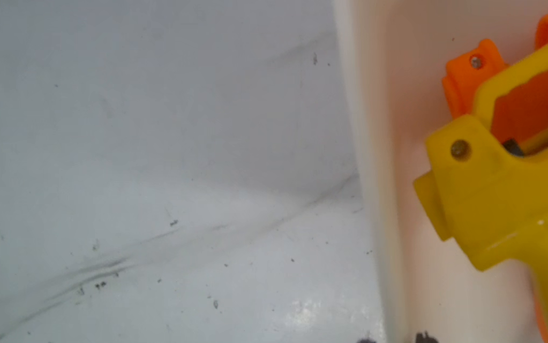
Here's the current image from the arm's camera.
Camera-to-spot at pixel (490, 180) range?
[1] 2.7 inches [2] 4.1 inches
Answer:
1
what is distance of the spot at pixel (299, 111) to the camera
[1] 10.3 inches [2] 5.2 inches
Answer:
2
how far apart the spot at pixel (159, 77) and the spot at pixel (444, 160)
[1] 2.1 inches [2] 4.3 inches
Answer:
2
